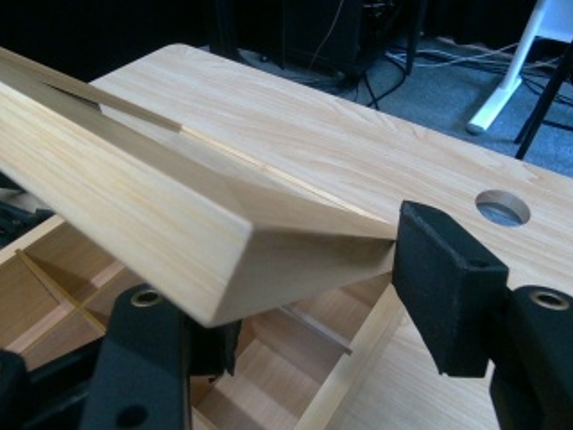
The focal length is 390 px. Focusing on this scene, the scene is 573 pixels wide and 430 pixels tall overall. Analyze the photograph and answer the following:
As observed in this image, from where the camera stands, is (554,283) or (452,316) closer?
(452,316)

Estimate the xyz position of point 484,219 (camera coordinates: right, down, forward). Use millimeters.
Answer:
(186, 4, 365)

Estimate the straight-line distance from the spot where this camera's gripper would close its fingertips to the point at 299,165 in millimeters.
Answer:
313

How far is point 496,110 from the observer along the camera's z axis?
4.840ft

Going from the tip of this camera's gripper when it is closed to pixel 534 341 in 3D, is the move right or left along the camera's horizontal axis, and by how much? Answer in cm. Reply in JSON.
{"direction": "right", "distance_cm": 2.9}

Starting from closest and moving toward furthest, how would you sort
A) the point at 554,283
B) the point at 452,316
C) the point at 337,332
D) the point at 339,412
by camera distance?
the point at 452,316 < the point at 339,412 < the point at 337,332 < the point at 554,283

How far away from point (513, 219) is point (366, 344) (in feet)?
0.85

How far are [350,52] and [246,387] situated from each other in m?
1.51

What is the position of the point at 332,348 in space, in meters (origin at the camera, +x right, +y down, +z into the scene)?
(0.025, 0.073, 0.214)

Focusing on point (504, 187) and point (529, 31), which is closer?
point (504, 187)

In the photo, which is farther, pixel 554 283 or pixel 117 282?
pixel 554 283

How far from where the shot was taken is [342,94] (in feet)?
5.26

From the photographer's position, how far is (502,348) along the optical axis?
0.225 ft

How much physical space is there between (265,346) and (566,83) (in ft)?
6.32

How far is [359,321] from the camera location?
28.7 cm

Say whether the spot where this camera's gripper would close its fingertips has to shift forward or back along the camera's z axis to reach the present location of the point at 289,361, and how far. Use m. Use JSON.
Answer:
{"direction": "forward", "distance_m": 0.152}

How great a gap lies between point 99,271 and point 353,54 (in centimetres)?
145.4

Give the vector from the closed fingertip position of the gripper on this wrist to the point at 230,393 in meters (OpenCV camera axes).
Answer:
(-0.045, 0.110, 0.141)

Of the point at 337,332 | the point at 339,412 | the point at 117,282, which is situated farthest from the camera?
the point at 337,332

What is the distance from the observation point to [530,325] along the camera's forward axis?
0.202 feet

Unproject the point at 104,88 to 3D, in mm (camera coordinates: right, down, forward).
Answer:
(-253, -176, 538)

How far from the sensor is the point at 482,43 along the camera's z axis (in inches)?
71.68

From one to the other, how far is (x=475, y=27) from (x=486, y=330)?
2.11 meters

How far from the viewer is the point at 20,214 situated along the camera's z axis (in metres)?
0.30

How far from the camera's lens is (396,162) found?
0.42 metres

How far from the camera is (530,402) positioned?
0.06 m

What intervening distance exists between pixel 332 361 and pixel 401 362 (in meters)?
0.08
